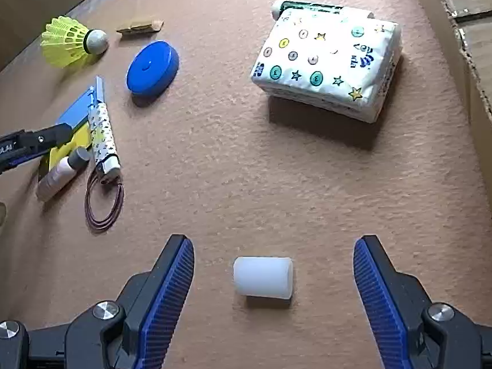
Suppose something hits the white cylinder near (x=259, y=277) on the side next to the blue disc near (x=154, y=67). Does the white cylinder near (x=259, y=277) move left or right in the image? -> Right
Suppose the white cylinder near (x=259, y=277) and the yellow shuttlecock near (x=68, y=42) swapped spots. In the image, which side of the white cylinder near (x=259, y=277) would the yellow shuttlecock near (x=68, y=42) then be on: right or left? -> Right
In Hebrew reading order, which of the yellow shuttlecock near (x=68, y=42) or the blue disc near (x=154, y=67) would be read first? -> The blue disc
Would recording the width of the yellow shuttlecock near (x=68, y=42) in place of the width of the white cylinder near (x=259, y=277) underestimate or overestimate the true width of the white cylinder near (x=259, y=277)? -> Overestimate
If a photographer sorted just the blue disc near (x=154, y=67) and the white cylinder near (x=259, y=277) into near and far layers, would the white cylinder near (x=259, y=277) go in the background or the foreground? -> The foreground
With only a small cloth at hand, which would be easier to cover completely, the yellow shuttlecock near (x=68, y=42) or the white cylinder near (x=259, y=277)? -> The white cylinder
